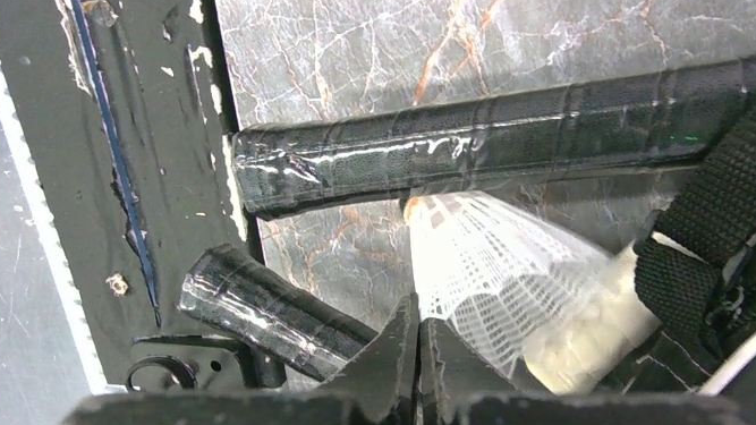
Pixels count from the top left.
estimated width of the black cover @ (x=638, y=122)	2.3 cm
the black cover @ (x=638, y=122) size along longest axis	13.5 cm
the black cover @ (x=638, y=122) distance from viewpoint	12.0 cm
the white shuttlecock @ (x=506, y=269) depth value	13.7 cm
